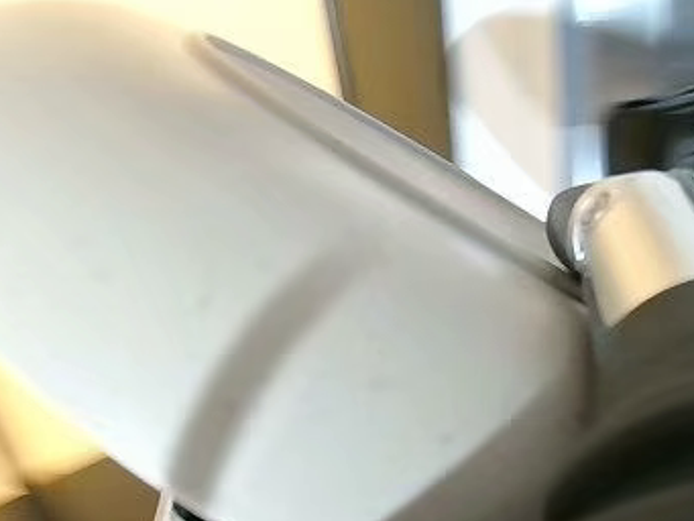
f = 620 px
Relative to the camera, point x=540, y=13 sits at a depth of three hundred ten millimetres.
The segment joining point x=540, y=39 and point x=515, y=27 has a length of seventeen millimetres.
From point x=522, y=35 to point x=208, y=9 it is one hundred fifty-six millimetres.
